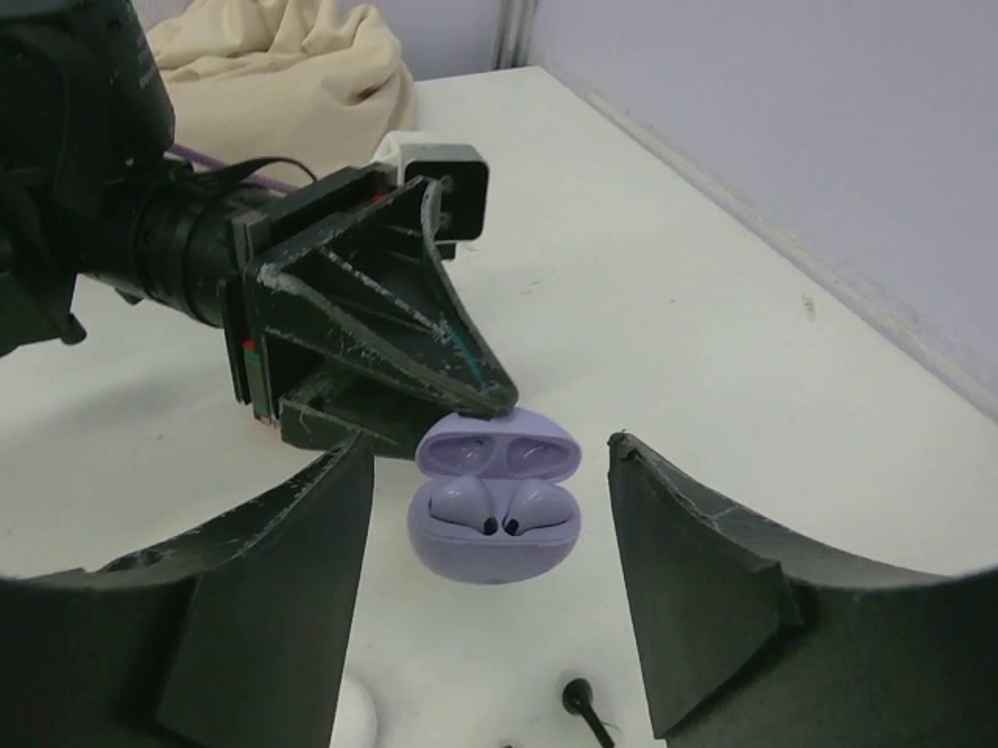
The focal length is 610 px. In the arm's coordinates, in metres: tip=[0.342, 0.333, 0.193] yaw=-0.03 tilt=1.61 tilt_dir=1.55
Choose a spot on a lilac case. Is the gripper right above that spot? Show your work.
Lilac case: pixel (521, 452)
Going straight down, the gripper lands at: (480, 483)
Offset right in the image ≈ 0.011 m
Offset up in the image ≈ 0.010 m
Image right, in the arm's axes = (cos(yaw), sin(yaw)) = (cos(-0.03), sin(-0.03)) = (1.000, -0.030)
Image up, in the arm's axes = (-sin(yaw), cos(yaw)) = (0.030, 1.000)
Move = offset right × image right + offset up × image up = 0.011 × (1.000, -0.030) + 0.010 × (0.030, 1.000) = (0.011, 0.010) m
Goal = tip + move = (0.342, 0.333) + (0.011, 0.010) = (0.353, 0.343) m
Length of the move = √(0.011² + 0.010²) = 0.015 m
Lined up (within 0.02 m)? 0.015 < 0.02, so yes
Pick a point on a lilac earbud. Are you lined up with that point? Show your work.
Lilac earbud: pixel (538, 505)
Going straight down, the gripper lands at: (480, 483)
Offset right in the image ≈ 0.016 m
Offset up in the image ≈ -0.004 m
Image right, in the arm's axes = (cos(yaw), sin(yaw)) = (cos(-0.03), sin(-0.03)) = (1.000, -0.030)
Image up, in the arm's axes = (-sin(yaw), cos(yaw)) = (0.030, 1.000)
Move = offset right × image right + offset up × image up = 0.016 × (1.000, -0.030) + (-0.004) × (0.030, 1.000) = (0.016, -0.004) m
Goal = tip + move = (0.342, 0.333) + (0.016, -0.004) = (0.358, 0.329) m
Length of the move = √(0.016² + (-0.004)²) = 0.016 m
Lined up (within 0.02 m)? 0.016 < 0.02, so yes
